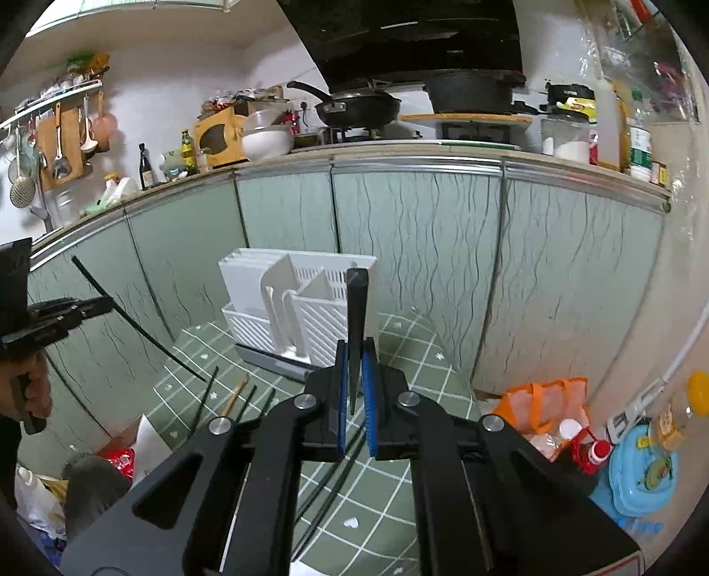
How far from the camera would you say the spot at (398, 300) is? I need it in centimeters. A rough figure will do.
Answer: 79 centimeters
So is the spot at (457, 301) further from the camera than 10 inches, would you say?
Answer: yep
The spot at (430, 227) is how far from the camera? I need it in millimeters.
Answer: 637 millimeters
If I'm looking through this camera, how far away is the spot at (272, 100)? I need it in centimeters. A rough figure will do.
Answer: 107 centimeters
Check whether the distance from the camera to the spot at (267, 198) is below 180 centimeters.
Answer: yep
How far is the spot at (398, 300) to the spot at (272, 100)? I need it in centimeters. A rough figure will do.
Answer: 111 centimeters
